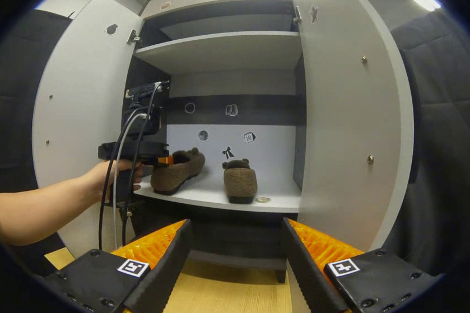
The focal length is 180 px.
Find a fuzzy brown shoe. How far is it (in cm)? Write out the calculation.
Pixel: (240, 176)
Edges: (224, 183), (256, 179)
Span in the image = √((256 - 224)² + (183 - 179)²) = 32 px
Physical span ≈ 7.0 cm
Distance = focal length × physical span / span in the image = 180 × 7.0 / 32 = 39.4 cm
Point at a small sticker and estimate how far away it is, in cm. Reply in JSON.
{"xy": [344, 266], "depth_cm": 5.9}
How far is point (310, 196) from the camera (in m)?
0.293
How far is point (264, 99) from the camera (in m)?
0.647
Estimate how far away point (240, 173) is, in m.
0.387
